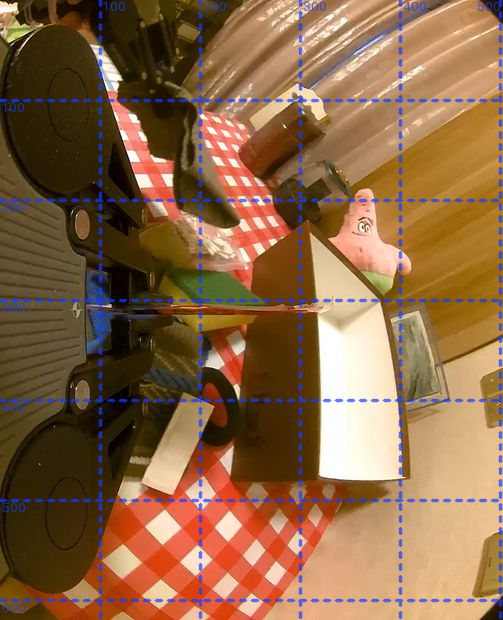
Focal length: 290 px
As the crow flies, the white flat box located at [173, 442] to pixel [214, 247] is 0.26 metres.
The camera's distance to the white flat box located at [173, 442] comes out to 0.22 metres.
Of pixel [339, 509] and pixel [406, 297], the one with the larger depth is pixel [406, 297].
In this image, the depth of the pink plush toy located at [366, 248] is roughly 0.54 metres.
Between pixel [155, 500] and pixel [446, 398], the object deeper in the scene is pixel [446, 398].
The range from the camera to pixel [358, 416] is 0.44 metres.
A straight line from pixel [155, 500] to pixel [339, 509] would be 0.32 metres long.
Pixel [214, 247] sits 0.39 metres from the camera.
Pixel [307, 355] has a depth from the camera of 0.28 metres.
